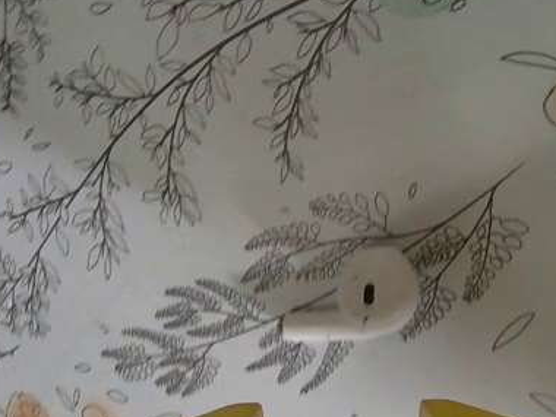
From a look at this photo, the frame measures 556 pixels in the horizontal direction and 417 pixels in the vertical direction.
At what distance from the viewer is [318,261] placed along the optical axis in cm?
11.9

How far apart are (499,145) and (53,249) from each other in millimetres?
111

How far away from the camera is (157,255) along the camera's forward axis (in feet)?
0.449

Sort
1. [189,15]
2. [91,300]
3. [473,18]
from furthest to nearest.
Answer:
[91,300] > [189,15] > [473,18]

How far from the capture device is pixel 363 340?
0.391ft

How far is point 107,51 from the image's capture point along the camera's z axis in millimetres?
130

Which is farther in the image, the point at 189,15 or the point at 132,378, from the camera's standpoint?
the point at 132,378

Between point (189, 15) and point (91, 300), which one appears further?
point (91, 300)

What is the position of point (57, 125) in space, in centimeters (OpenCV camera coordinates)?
(-5.2, -2.0, 14.1)

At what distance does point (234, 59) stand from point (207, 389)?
0.078 meters

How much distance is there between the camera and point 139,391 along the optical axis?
14.9 centimetres

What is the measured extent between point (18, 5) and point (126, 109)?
0.036 meters

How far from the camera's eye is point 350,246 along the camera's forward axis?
0.116 m

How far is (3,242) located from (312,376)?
0.090 metres

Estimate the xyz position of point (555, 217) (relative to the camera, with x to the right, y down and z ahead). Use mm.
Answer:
(49, 2, 97)

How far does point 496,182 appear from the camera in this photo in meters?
0.100

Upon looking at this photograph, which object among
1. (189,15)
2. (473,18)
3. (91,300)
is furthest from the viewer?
(91,300)

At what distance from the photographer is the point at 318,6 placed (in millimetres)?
107

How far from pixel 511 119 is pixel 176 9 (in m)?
0.071

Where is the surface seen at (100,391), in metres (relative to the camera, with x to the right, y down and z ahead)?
(-0.047, 0.048, 0.155)

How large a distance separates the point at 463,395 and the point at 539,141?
0.174 ft

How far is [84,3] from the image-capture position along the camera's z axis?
12.9cm

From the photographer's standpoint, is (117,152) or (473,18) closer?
(473,18)
